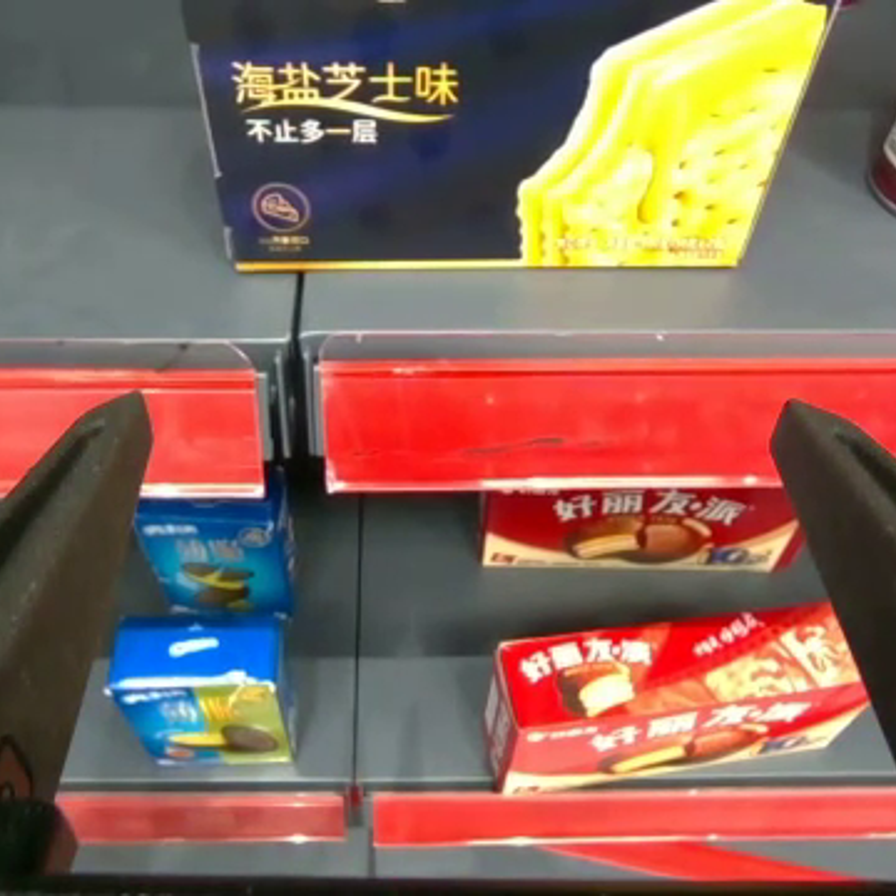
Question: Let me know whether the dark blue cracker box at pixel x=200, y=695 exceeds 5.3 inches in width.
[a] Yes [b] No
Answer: b

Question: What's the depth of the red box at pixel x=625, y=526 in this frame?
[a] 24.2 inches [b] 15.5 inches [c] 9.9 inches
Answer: a

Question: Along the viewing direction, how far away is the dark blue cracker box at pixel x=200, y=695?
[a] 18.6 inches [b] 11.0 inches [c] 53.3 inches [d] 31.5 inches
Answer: a

